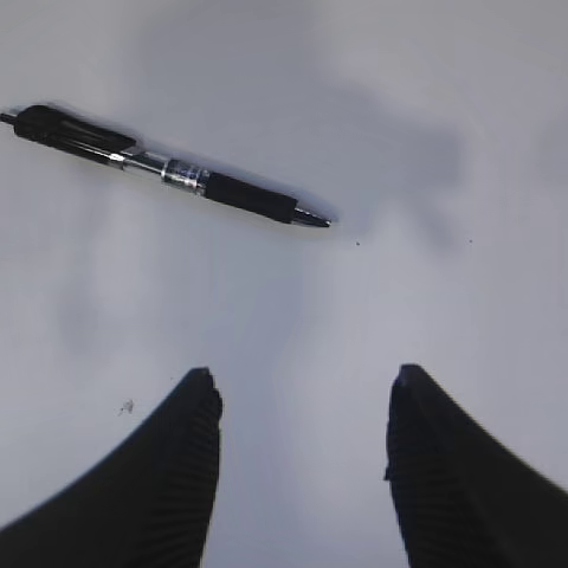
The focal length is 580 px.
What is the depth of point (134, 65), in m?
0.247
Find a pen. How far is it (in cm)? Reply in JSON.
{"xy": [51, 127], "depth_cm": 24.6}
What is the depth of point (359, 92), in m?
0.241
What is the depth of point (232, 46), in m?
0.243
